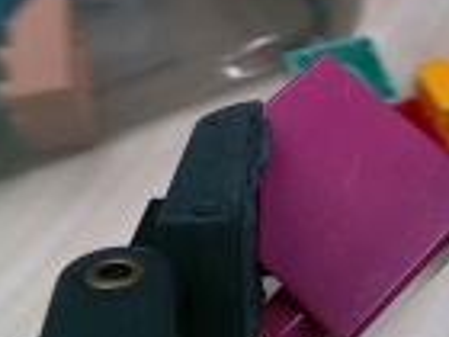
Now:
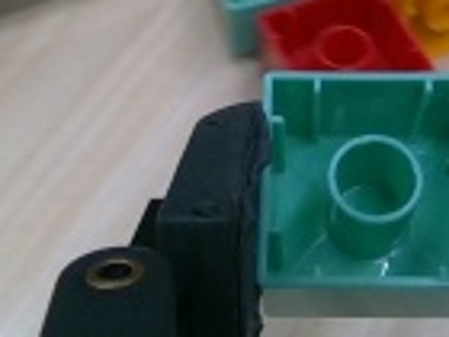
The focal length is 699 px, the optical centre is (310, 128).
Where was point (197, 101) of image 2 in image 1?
hidden
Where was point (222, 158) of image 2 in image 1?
on the gripper
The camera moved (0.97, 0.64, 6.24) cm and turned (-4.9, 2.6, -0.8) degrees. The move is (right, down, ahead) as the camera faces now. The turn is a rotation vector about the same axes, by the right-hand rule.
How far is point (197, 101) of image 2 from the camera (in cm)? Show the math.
Same point in image 1: hidden, so can't triangulate
Estimated depth ≈ 18.2 cm
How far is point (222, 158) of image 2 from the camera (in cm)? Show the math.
Same point in image 1: it moves with the camera, so can't triangulate
Estimated depth ≈ 8.7 cm
